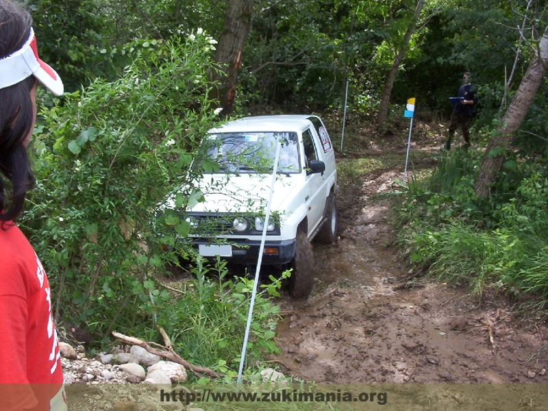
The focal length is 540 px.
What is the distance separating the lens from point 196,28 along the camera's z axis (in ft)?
34.4

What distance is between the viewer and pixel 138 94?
3.39m

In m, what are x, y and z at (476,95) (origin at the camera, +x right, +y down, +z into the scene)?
(3.25, -1.76, 8.59)

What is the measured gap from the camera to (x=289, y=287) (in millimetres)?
5832

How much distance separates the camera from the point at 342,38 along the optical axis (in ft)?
49.2

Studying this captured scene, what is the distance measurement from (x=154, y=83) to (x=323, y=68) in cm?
1282

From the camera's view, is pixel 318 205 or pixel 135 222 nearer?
pixel 135 222

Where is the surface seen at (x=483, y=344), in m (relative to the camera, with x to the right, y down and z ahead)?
(1.87, 1.24, 4.78)

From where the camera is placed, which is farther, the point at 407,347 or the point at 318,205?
the point at 318,205

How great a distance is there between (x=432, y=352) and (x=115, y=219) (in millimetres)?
2958

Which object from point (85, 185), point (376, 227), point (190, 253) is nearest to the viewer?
point (85, 185)

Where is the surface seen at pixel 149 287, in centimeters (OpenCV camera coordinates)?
(-86, 57, 371)

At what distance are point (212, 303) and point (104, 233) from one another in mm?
1244

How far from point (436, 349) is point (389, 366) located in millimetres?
566

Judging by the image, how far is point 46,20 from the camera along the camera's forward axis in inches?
230

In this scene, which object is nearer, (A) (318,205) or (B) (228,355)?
(B) (228,355)

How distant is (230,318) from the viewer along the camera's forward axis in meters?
4.33

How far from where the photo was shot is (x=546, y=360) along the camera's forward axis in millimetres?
4465

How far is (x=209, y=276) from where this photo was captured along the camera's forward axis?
596 centimetres

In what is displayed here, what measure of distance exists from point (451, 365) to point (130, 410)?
2766 millimetres

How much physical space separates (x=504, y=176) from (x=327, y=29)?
31.8ft

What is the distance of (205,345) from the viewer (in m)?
4.04

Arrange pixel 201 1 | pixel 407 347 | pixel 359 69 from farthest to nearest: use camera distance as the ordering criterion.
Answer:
pixel 359 69, pixel 201 1, pixel 407 347
